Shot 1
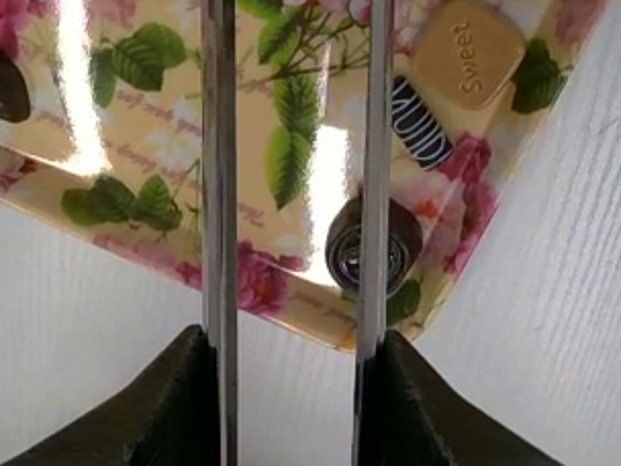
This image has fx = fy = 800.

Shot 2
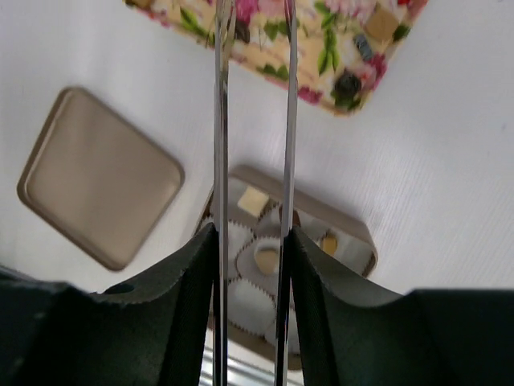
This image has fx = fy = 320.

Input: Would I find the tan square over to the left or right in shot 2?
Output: left
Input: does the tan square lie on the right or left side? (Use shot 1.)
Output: right
